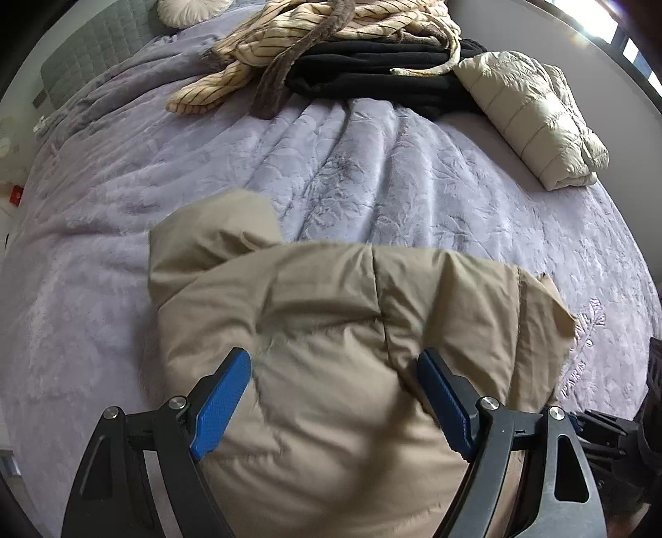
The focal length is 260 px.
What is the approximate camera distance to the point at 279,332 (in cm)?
12.9

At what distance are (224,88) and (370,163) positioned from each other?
1.028 ft

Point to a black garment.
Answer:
(372, 74)

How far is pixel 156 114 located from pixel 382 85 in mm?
501

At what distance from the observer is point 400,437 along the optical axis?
0.100 meters

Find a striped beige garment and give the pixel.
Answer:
[289, 37]

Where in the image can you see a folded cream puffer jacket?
[533,116]

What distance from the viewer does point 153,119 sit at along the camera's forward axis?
378mm

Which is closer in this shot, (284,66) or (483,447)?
(483,447)

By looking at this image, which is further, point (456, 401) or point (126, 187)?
point (126, 187)

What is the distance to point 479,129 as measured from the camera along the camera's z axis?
1.041 feet

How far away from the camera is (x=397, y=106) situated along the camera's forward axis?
306mm

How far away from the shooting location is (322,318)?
0.418 feet

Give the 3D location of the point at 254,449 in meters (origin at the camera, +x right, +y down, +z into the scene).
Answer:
(-0.038, 0.079, 0.097)

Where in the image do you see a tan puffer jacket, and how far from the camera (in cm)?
(331, 311), 12.6 cm

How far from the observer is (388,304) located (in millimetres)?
127

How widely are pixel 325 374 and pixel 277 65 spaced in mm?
412

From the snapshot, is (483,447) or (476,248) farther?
(476,248)

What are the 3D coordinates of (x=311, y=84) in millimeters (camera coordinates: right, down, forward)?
(-35, -308, 310)

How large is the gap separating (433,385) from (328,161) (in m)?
0.266

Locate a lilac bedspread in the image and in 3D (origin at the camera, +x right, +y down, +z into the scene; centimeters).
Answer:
(372, 165), at (4.2, -12.9, 26.0)

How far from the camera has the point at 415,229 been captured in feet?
0.699
